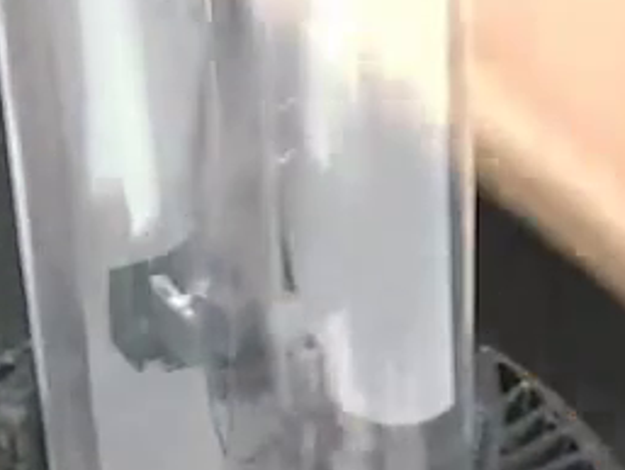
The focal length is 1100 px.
Please tell me the depth of the spot at <621, 108> as seen from the camera. Tell me briefly.

Depth: 26.0 centimetres.

Depth of the spot at <499, 37> from the viewer? Tell me briefly.

Maybe 24.8 centimetres.

How far into the scene is the spot at <558, 81>, counting from the camera? Tell me briefly.

Roughly 25.4 centimetres.

How far is the spot at <528, 47> from where the picture was taken? Tell me briefly.

Maybe 25.0 centimetres.

What is the depth value of the spot at <548, 347>? Tell me briefly.

The spot at <548, 347> sits about 27.1 centimetres away.

What's the depth of the spot at <13, 288> in this frame? Tell me briefly.

Estimated at 22.8 centimetres.

